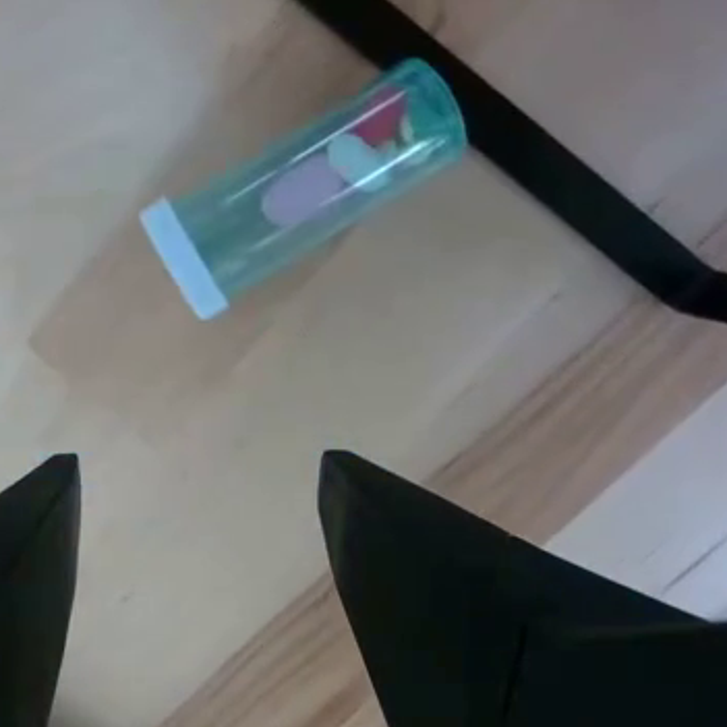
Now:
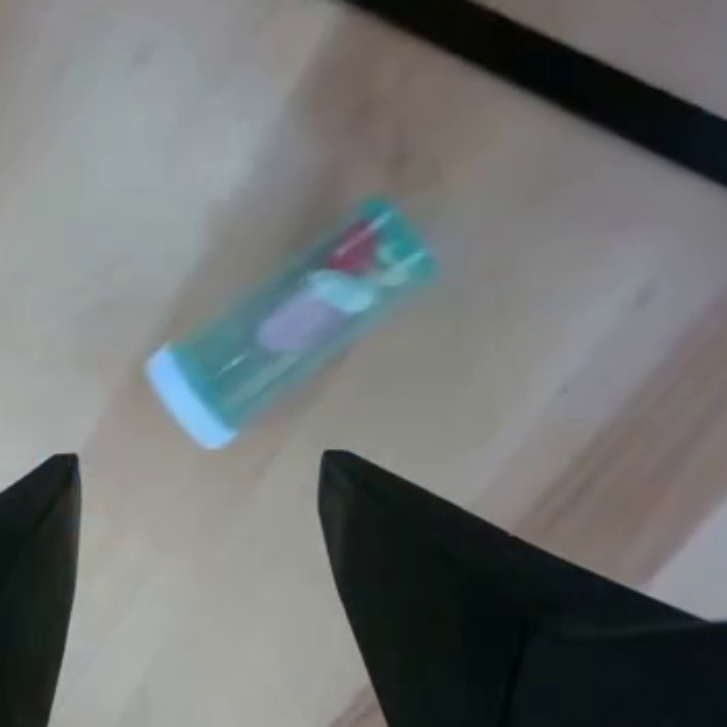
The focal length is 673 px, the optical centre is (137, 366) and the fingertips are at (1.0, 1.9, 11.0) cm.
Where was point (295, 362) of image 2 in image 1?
[296, 237]
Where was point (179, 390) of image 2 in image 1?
[176, 246]
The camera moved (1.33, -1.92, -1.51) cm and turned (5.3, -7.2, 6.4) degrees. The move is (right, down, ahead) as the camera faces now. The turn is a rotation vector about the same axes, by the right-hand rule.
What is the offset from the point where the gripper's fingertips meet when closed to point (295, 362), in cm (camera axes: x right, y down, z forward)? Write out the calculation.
In image 1: (296, 237)
Lens distortion: small
With the camera's turn undone = (296, 237) rotated by (-5.3, 7.2, -6.4) degrees = (373, 275)
Parallax in y = 275 - 362 = -87 px
Pixels from centre = 275 - 366 = -91 px
Depth = (focal length * move down - pixels from centre * move ahead) / parallax = (673 * (-1.92) - (-91) * (-1.51)) / (-87) = (-1292.16 - 137.41) / (-87) = -1429.57 / (-87) = 16.4 cm
Right of the camera = (x - centre x) * depth / focal length = (295 - 137) * 16.4 / 673 = 3.9 cm
Down from the camera = (y - centre y) * depth / focal length = (362 - 366) * 16.4 / 673 = -0.1 cm
Offset = (right, down, depth) - fingertips = (3.9, -0.1, 16.4) - (1.0, 1.9, 11.0) = (2.9, -2.0, 5.4) cm
Would the fingertips close on that exact spot? no
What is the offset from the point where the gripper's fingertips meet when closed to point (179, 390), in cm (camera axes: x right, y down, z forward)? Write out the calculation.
In image 1: (176, 246)
Lens distortion: small
With the camera's turn undone = (176, 246) rotated by (-5.3, 7.2, -6.4) degrees = (251, 300)
Parallax in y = 300 - 390 = -90 px
Pixels from centre = 300 - 366 = -66 px
Depth = (focal length * move down - pixels from centre * move ahead) / parallax = (673 * (-1.92) - (-66) * (-1.51)) / (-90) = (-1292.16 - 99.66) / (-90) = -1391.82 / (-90) = 15.5 cm
Right of the camera = (x - centre x) * depth / focal length = (179 - 137) * 15.5 / 673 = 1.0 cm
Down from the camera = (y - centre y) * depth / focal length = (390 - 366) * 15.5 / 673 = 0.6 cm
Offset = (right, down, depth) - fingertips = (1.0, 0.6, 15.5) - (1.0, 1.9, 11.0) = (0.0, -1.3, 4.5) cm
Would the fingertips close on that exact spot? no
